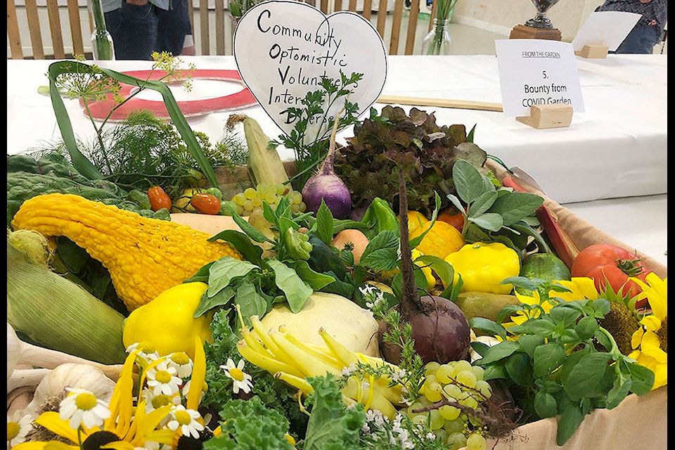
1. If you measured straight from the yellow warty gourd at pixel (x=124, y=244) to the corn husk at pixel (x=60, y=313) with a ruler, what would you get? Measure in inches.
3.4 in
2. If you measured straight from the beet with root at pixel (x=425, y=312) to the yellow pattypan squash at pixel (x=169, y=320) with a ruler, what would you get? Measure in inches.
8.6 in
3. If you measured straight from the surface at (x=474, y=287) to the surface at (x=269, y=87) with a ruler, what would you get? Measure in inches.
13.6 in
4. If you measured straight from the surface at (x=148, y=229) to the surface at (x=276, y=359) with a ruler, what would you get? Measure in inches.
8.3 in
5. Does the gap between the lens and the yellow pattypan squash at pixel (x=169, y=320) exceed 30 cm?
yes
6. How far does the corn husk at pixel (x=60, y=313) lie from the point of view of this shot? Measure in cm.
71.7 cm
